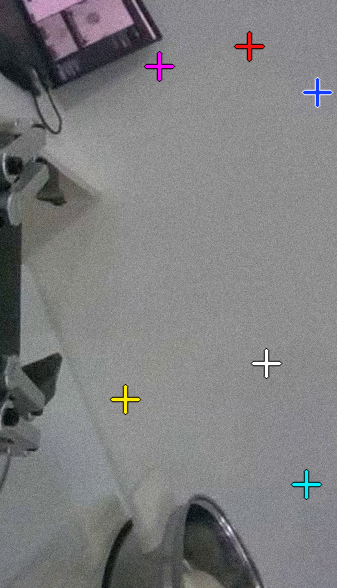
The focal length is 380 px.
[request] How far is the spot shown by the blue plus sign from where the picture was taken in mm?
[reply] 706 mm
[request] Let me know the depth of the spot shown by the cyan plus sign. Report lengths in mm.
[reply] 670 mm
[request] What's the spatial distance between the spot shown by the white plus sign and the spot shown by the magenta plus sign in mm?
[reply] 634 mm
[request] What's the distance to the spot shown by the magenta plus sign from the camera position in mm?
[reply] 770 mm
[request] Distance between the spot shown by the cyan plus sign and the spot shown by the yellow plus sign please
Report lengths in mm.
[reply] 335 mm
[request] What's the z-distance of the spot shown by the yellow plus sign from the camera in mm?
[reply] 729 mm
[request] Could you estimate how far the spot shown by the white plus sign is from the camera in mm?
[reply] 690 mm
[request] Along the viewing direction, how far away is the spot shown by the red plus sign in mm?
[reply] 737 mm
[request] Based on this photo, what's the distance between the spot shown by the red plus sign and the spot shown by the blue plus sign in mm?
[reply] 171 mm
